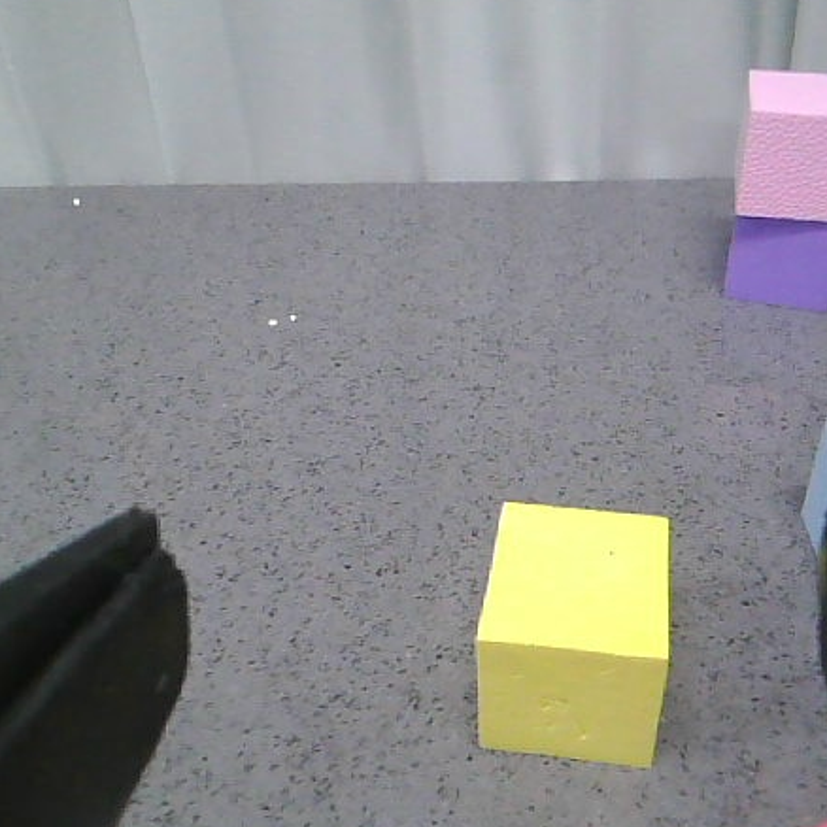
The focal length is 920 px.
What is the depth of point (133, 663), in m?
0.085
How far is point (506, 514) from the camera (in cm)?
32.9
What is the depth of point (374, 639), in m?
0.361
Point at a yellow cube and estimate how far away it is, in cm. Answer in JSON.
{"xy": [576, 625], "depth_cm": 29.1}
